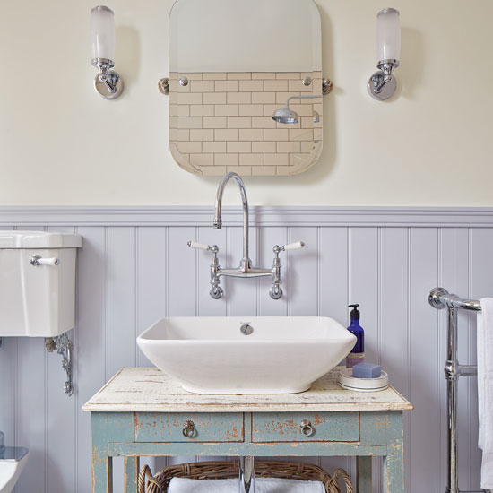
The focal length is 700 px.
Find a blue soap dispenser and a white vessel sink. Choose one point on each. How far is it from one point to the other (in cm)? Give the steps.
Blue soap dispenser: pixel (359, 339), depth ≈ 209.0 cm
White vessel sink: pixel (246, 354), depth ≈ 177.6 cm
Gap in the image plane ≈ 33.5 cm
Depth gap = 209.0 - 177.6 = 31.4 cm
Total distance = sqrt(gap in the image plane^2 + depth gap^2) = sqrt(33.5^2 + 31.4^2) = 45.9 cm
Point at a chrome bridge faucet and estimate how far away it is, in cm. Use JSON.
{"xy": [246, 258], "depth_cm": 218.0}
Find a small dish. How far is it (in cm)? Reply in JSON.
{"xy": [362, 382], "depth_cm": 192.6}
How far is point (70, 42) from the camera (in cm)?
227.2
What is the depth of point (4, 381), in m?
2.257
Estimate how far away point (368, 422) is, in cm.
183.2
